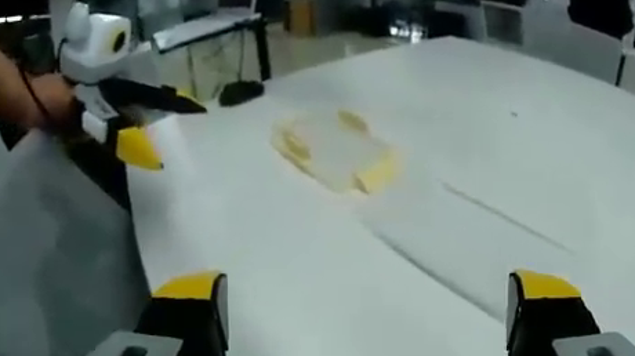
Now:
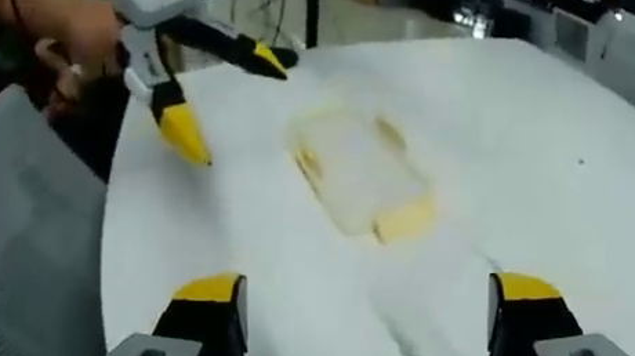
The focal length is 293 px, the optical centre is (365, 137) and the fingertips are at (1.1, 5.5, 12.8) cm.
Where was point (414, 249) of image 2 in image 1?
[392, 191]
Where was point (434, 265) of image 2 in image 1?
[409, 198]
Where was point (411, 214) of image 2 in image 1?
[382, 169]
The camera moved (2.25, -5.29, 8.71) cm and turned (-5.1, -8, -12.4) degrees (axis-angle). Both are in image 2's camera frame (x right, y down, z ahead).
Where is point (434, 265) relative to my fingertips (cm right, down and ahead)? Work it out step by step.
Same point in image 1: (409, 198)
Lens distortion: too large to triangulate
Estimated depth ≈ 21.9 cm
Right of the camera ≈ 5.7 cm
Down from the camera ≈ 10.5 cm
Offset = (right, down, depth) - fingertips = (5.7, 10.5, 21.9) - (1.1, 5.5, 12.8) = (4.6, 5.0, 9.1) cm
Is that point where the fingertips would close? no
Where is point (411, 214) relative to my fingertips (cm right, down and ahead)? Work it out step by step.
Same point in image 1: (382, 169)
Lens distortion: small
Corrected for the turn = (382, 169) rotated by (5.1, 8, 12.4) degrees = (419, 151)
Parallax in y = 151 - 214 = -63 px
Pixels from centre = 151 - 137 = 14 px
Depth = (focal length · move down - pixels from centre · move ahead) / parallax = (293 · (-5.29) - 14 · 8.71) / (-63) = (-1549.97 - 121.94) / (-63) = -1671.91 / (-63) = 26.5 cm
Right of the camera ≈ 4.3 cm
Down from the camera ≈ 7.1 cm
Offset = (right, down, depth) - fingertips = (4.3, 7.1, 26.5) - (1.1, 5.5, 12.8) = (3.2, 1.6, 13.7) cm
Is that point where the fingertips would close? no
